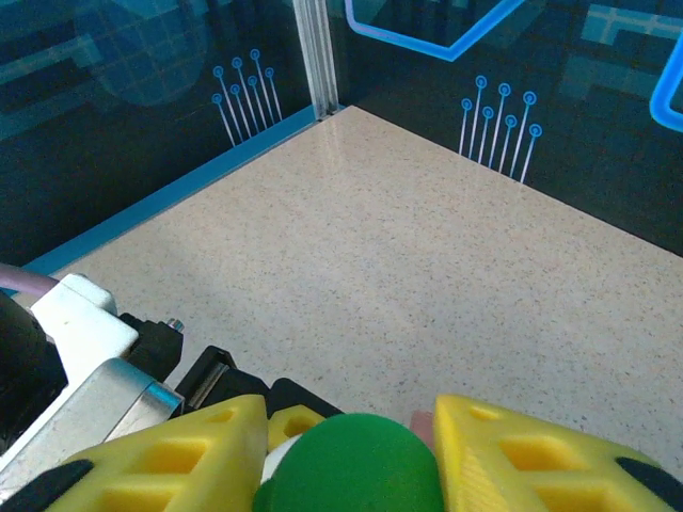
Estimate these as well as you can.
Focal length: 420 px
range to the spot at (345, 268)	54.1cm
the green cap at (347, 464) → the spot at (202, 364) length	11.7cm
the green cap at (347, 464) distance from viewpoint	7.9cm
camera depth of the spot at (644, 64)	41.7cm
